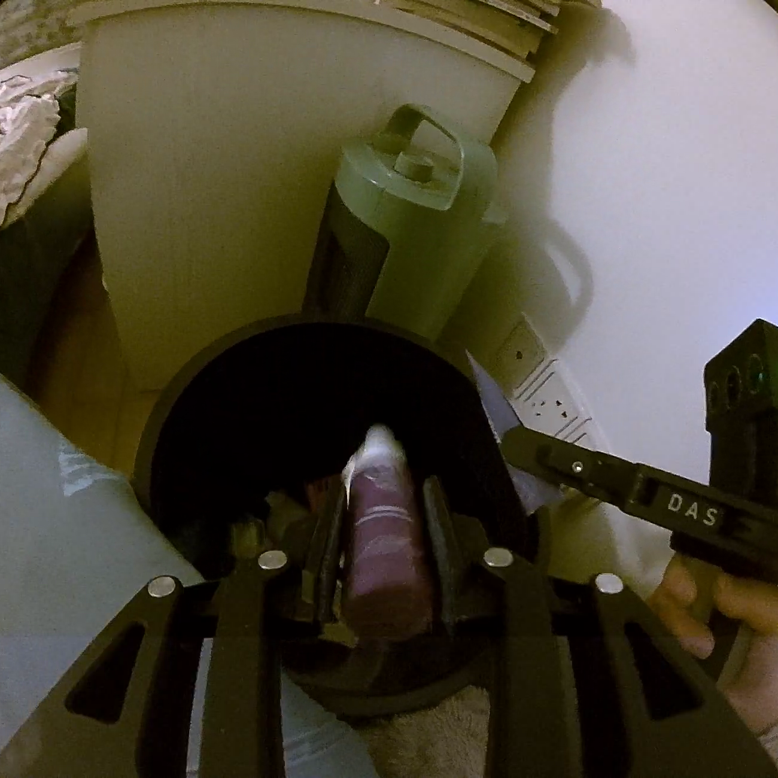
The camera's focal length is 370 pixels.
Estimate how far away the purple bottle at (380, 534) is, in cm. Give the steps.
True span ≈ 2.0 cm
Edges: (349, 534), (424, 534)
Span in the image = 424 - 349 = 75 px
Distance = focal length × true span / span in the image = 370 × 2.0 / 75 = 9.9 cm
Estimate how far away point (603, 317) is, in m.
0.357
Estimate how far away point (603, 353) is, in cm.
36.3
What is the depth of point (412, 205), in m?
0.290
